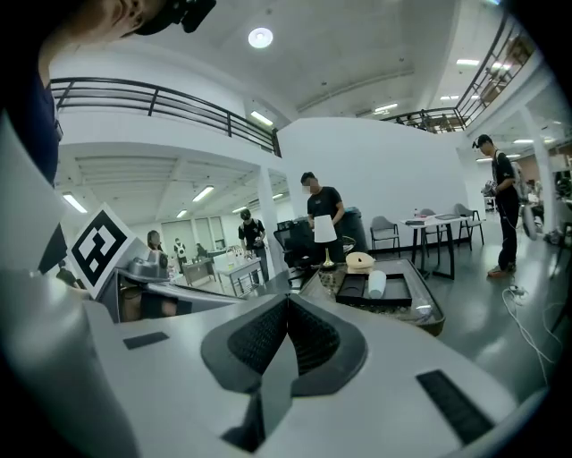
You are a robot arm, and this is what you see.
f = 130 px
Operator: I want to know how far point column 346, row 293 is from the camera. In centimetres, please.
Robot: ~53.8 centimetres.
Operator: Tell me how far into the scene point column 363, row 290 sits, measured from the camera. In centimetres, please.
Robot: ~54.1 centimetres.
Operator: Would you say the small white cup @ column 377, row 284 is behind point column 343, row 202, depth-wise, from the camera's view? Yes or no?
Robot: No.
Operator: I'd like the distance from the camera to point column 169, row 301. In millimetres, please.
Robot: ~79 millimetres.
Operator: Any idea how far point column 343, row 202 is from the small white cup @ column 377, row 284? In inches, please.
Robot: ~102.1 inches.
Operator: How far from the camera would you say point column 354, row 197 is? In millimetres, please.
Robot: ~2658 millimetres.
